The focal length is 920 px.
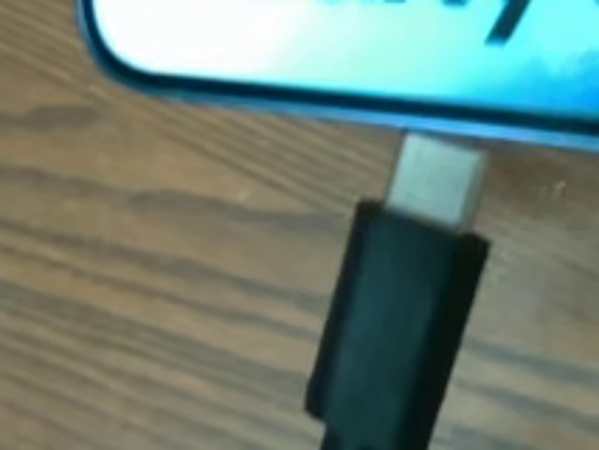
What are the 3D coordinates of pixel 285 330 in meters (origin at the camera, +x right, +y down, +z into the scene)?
(-0.003, 0.028, 0.236)

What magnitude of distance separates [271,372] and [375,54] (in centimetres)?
17.1

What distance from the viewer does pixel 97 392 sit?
25.4 centimetres

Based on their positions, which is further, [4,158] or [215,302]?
[4,158]

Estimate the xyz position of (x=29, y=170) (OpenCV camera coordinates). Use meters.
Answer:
(-0.077, -0.015, 0.266)

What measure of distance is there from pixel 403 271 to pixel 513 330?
147mm

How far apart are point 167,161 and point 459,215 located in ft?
0.595

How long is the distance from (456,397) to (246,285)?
2.45 inches

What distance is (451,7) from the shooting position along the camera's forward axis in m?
0.072

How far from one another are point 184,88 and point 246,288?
160 mm

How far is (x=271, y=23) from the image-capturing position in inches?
3.08

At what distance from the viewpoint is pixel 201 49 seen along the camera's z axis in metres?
0.082

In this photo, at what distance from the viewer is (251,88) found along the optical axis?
3.15 inches

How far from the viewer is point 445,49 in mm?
72

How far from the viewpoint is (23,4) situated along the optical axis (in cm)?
26.9

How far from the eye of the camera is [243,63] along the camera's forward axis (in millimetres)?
80

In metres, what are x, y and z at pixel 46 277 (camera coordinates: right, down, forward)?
(-0.072, 0.015, 0.262)

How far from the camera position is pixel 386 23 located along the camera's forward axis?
0.243 feet

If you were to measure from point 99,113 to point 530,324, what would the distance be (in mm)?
131
